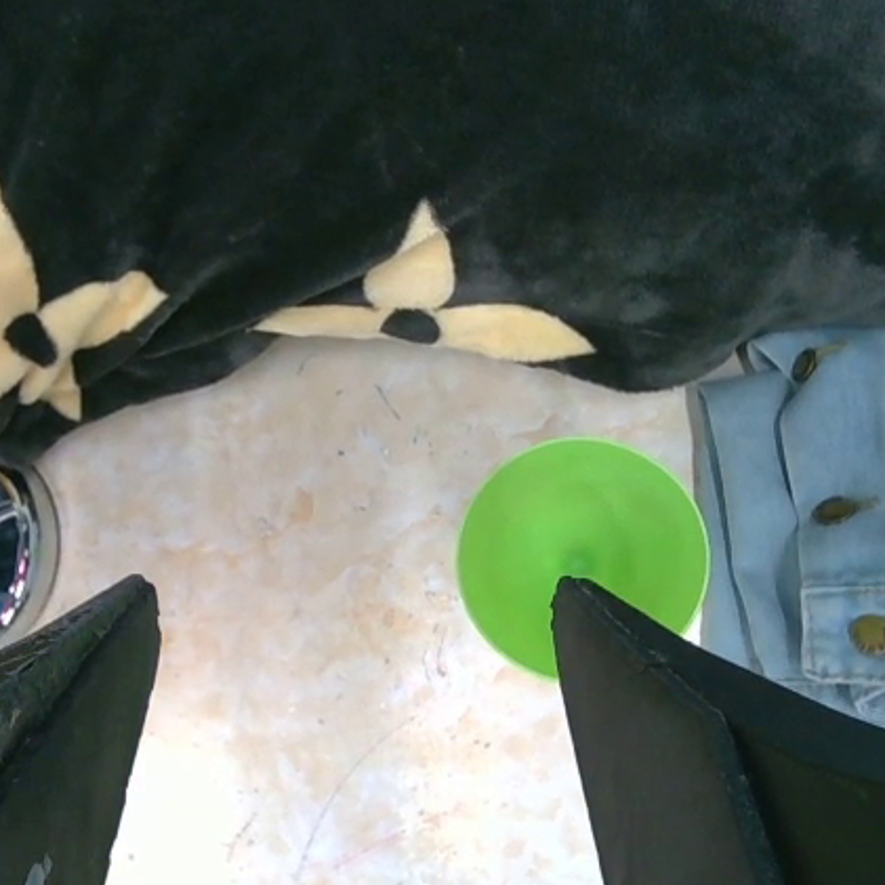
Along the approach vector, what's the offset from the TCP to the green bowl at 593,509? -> 9.2 cm forward.
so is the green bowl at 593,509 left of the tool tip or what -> No
